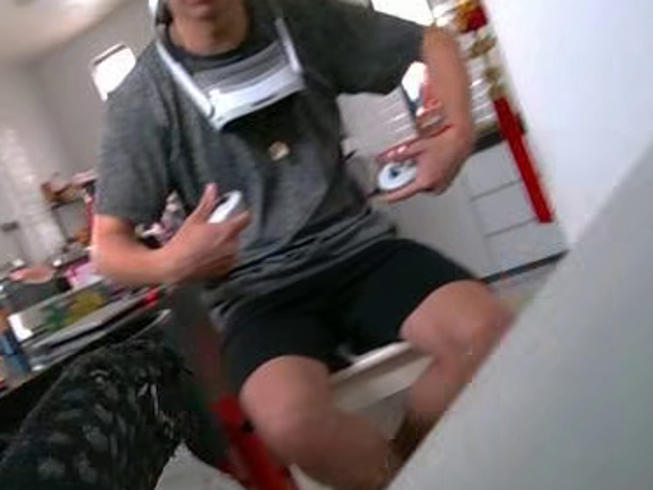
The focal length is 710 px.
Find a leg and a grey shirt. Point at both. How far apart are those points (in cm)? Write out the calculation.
Leg: pixel (336, 448), depth ≈ 93.2 cm
Grey shirt: pixel (278, 155), depth ≈ 106.6 cm
Gap across the image ≈ 42.4 cm
Depth gap = 106.6 - 93.2 = 13.4 cm
Distance = sqrt(gap across the image^2 + depth gap^2) = sqrt(42.4^2 + 13.4^2) = 44.5 cm
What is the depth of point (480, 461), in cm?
8.6
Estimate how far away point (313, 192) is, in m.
1.082
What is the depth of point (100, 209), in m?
1.055
